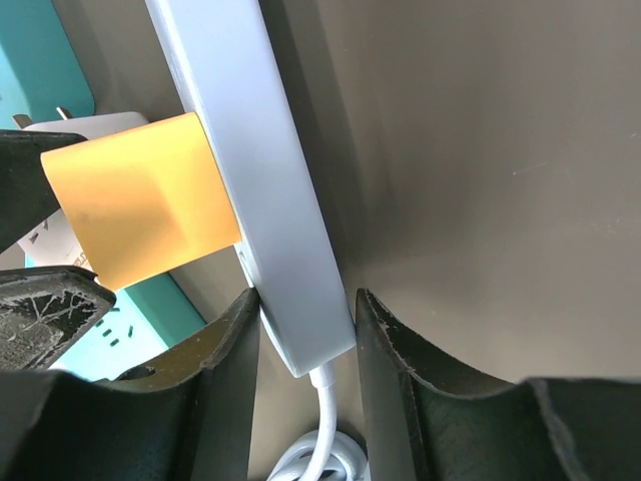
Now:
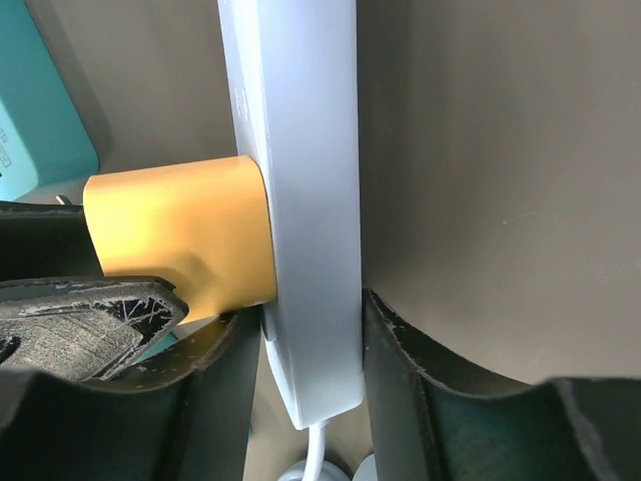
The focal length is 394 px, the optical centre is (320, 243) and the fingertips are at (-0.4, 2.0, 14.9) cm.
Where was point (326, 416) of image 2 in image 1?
[322, 359]
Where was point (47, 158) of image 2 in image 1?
[41, 96]
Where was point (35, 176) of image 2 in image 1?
[28, 114]
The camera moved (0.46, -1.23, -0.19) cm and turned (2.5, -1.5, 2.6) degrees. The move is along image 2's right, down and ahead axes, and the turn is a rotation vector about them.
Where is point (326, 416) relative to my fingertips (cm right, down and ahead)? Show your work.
Match in image 1: (322, 359)
Lens distortion: small
With the camera's turn undone = (322, 359) rotated by (-2.5, 1.5, -2.6) degrees = (338, 378)
Disparity in y = 378 − 416 = -38 px
Pixels from centre = 378 − 243 = 135 px
Depth = (focal length × move down − pixels from centre × move ahead) / disparity = (394 × (-1.23) − 135 × (-0.19)) / (-38) = (-484.62 − (-25.65)) / (-38) = -458.97 / (-38) = 12.1 cm
Right of the camera = (x − centre x) × depth / focal length = (326 − 320) × 12.1 / 394 = 0.2 cm
Down from the camera = (y − centre y) × depth / focal length = (416 − 243) × 12.1 / 394 = 5.3 cm
Offset = (right, down, depth) − fingertips = (0.2, 5.3, 12.1) − (-0.4, 2.0, 14.9) = (0.6, 3.3, -2.8) cm
Is that point where the fingertips would close? maybe
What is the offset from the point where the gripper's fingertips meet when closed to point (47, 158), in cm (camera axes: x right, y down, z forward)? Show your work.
Match in image 1: (41, 96)
Lens distortion: small
With the camera's turn undone = (41, 96) rotated by (-2.5, 1.5, -2.6) degrees = (54, 130)
Disparity in y = 130 − 158 = -28 px
Pixels from centre = 130 − 243 = -113 px
Depth = (focal length × move down − pixels from centre × move ahead) / disparity = (394 × (-1.23) − (-113) × (-0.19)) / (-28) = (-484.62 − 21.47) / (-28) = -506.09 / (-28) = 18.1 cm
Right of the camera ≈ -12.7 cm
Down from the camera ≈ -4.0 cm
Offset = (right, down, depth) − fingertips = (-12.7, -4.0, 18.1) − (-0.4, 2.0, 14.9) = (-12.3, -6.0, 3.2) cm
Is that point where the fingertips would close? no
